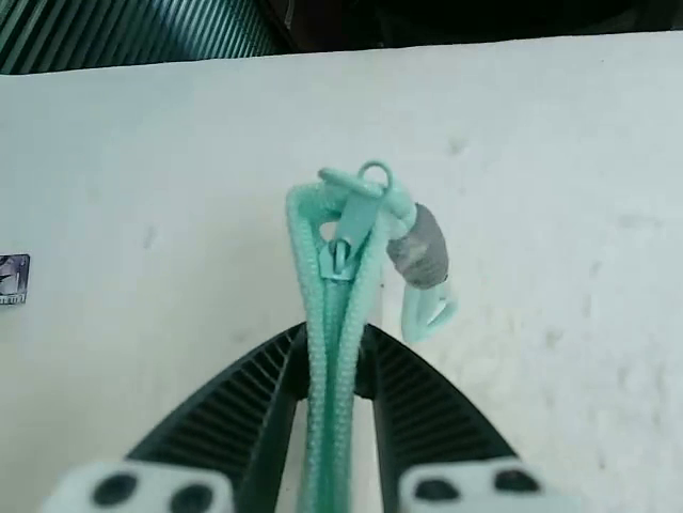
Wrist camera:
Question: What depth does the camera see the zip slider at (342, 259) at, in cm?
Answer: 13.9 cm

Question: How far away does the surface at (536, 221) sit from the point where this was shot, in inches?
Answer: 13.9 in

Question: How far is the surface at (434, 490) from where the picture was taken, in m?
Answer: 0.077 m

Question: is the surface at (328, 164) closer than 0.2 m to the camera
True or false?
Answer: false

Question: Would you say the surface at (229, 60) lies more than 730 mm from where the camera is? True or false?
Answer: false

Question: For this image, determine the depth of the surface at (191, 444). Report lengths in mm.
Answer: 89 mm

